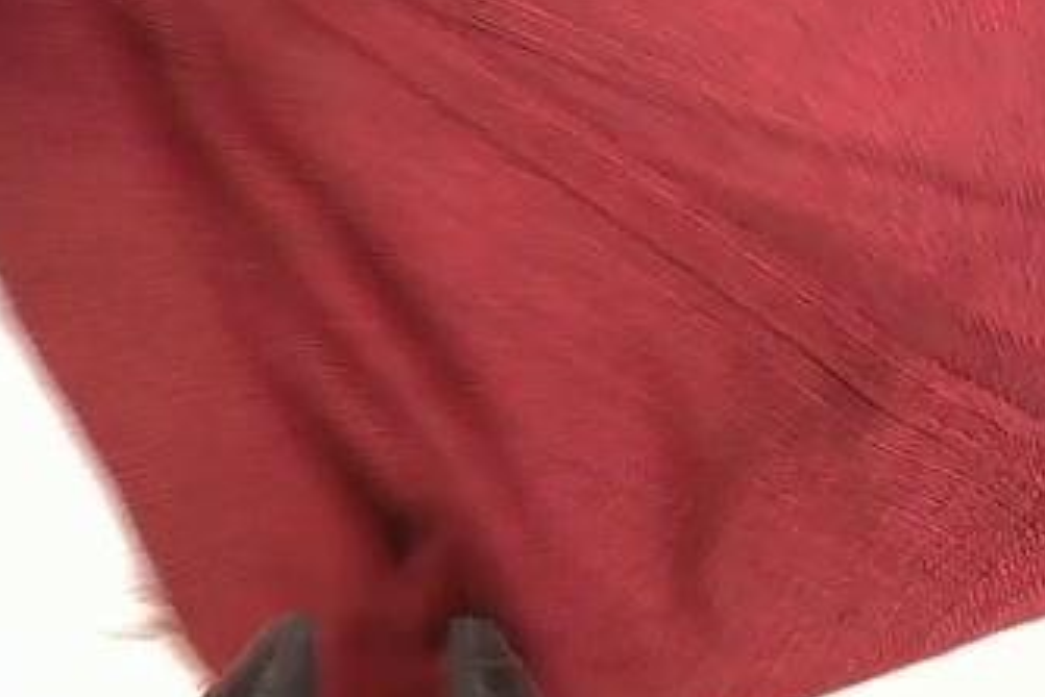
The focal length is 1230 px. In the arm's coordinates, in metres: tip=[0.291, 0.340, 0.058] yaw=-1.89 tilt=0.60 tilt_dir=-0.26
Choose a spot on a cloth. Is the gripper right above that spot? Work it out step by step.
Cloth: pixel (758, 217)
Where the gripper would land: (401, 548)
Offset right in the picture ≈ 0.051 m
Offset up in the picture ≈ 0.049 m
Picture right, in the arm's axes = (cos(yaw), sin(yaw)) = (cos(-1.89), sin(-1.89)) = (-0.314, -0.949)
Picture up, in the arm's axes = (-sin(yaw), cos(yaw)) = (0.949, -0.314)
Move = offset right × picture right + offset up × picture up = 0.051 × (-0.314, -0.949) + 0.049 × (0.949, -0.314) = (0.030, -0.064) m
New position = tip + move = (0.291, 0.340) + (0.030, -0.064) = (0.321, 0.276) m
Length of the move = √(0.030² + (-0.064)²) = 0.071 m
Lined up (within 0.02 m)? 0.071 ≥ 0.02, so no
